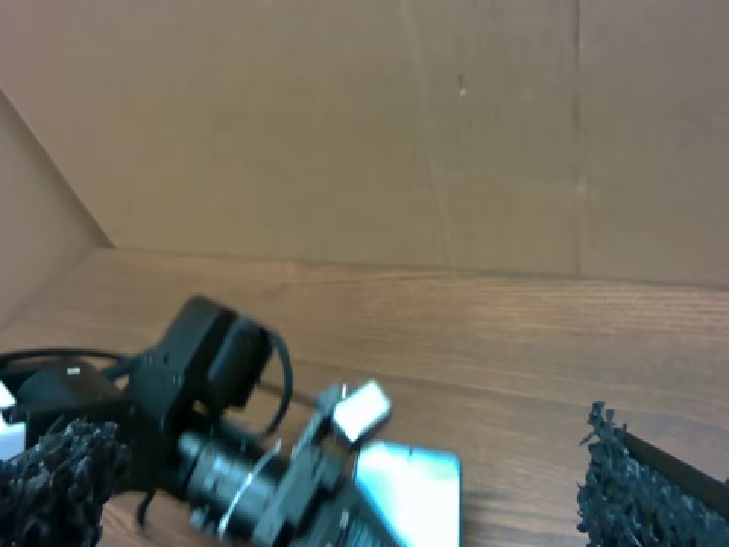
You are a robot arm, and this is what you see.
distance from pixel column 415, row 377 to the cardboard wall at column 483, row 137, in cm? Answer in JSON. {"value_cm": 24.9}
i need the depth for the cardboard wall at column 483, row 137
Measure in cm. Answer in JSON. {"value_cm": 48.2}
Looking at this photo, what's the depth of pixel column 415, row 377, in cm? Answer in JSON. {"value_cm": 50.6}
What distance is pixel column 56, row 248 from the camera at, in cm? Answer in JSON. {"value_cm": 91.1}
